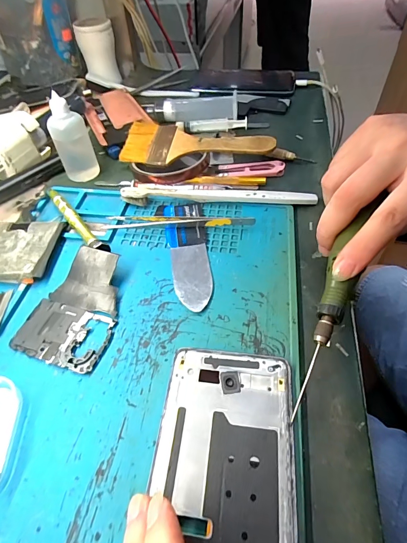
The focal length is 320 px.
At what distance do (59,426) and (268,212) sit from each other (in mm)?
233

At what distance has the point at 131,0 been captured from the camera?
16.70 inches

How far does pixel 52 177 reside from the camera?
0.348 metres

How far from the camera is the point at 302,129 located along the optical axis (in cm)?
39.0

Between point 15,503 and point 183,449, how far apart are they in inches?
3.53

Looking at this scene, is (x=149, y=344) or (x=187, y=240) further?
(x=187, y=240)

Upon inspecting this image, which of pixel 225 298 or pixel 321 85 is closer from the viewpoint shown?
pixel 225 298

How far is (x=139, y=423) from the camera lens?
0.188m

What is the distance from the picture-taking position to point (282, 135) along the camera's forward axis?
387 mm

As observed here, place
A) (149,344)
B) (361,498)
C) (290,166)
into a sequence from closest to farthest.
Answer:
(361,498)
(149,344)
(290,166)

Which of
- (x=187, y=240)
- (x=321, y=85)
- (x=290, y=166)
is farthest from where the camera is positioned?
(x=321, y=85)

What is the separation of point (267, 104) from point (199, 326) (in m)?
0.346

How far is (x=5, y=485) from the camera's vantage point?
16.9 centimetres

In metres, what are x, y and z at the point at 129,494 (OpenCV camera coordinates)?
(-0.038, 0.114, 0.165)

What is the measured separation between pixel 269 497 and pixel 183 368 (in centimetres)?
8.0

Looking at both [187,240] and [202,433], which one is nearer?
[202,433]

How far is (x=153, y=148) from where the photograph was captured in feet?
1.145

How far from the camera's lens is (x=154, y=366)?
209mm

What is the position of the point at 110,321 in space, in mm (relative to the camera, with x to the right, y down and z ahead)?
(-67, 36, 229)

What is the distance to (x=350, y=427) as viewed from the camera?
0.181 m

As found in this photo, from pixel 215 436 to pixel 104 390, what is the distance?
0.243ft

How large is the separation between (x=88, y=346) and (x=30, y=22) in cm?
45.2

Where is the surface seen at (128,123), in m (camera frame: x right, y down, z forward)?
(-0.094, -0.186, 0.402)
